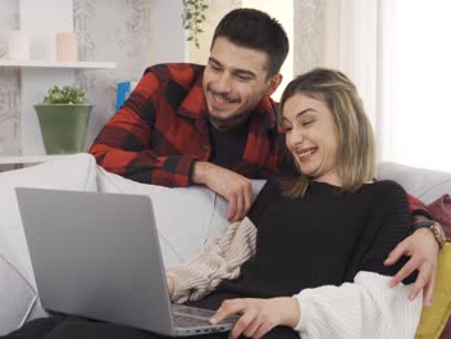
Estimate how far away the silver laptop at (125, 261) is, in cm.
145.1
